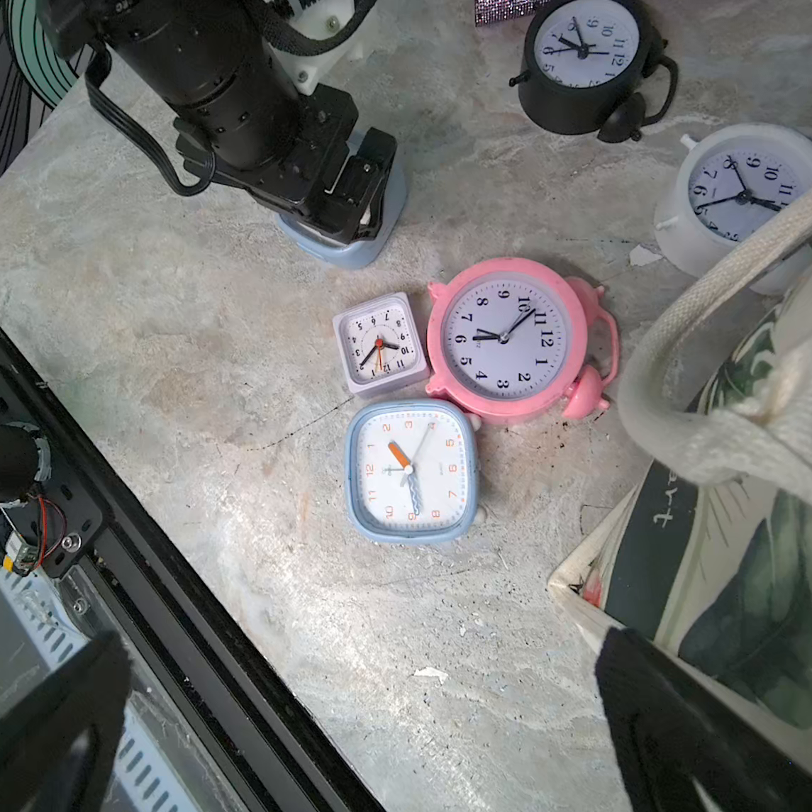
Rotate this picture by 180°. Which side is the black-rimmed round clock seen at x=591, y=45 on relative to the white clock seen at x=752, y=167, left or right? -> Right
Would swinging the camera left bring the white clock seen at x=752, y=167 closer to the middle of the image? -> No
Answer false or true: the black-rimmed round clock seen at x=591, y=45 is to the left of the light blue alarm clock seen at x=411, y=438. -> False
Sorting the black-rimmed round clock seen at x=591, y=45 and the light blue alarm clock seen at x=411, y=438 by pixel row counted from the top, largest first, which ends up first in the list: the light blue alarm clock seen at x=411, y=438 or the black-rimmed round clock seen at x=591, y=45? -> The light blue alarm clock
